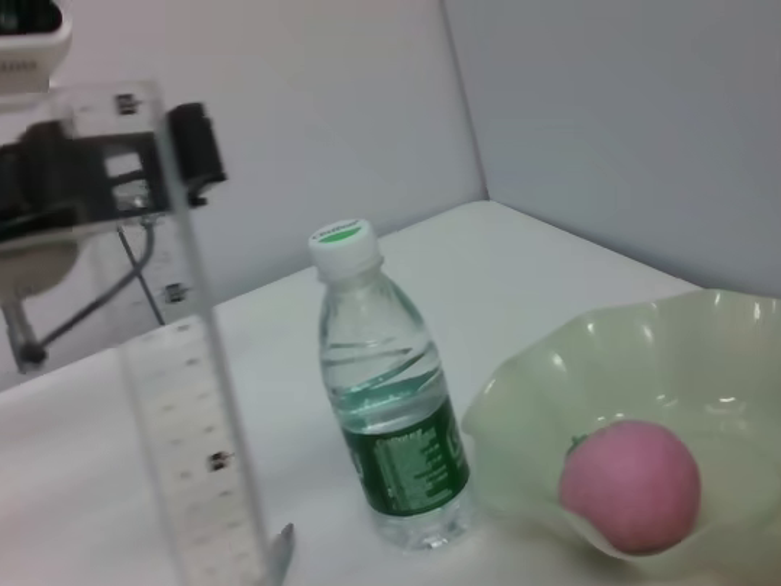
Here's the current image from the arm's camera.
Find the true width of the bottle seen at 390,421. Measure in cm. Round it. Answer in a sentence.
To grasp the bottle seen at 390,421, the gripper must open about 6 cm.

The bottle seen at 390,421 — real length? Measure in cm. Round it. Answer in a sentence.
The longest visible dimension of the bottle seen at 390,421 is 18 cm.

What depth does the camera see the peach seen at 629,486 at? Measure in cm. Round it. Answer in a sentence.
The distance between the camera and the peach seen at 629,486 comes out to 40 cm.

